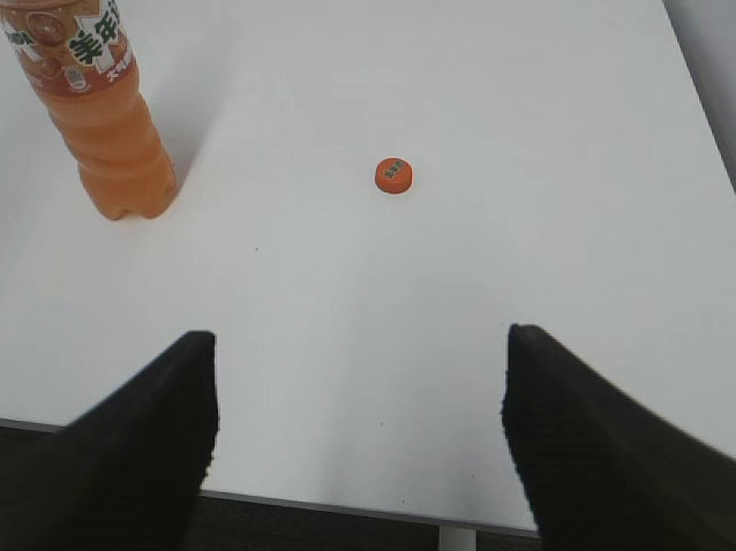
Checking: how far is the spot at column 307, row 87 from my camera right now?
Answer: 51.1 centimeters
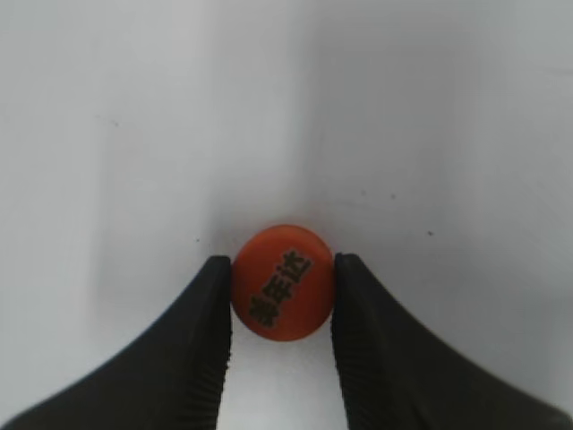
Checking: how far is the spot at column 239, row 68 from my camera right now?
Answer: 12.5 centimeters
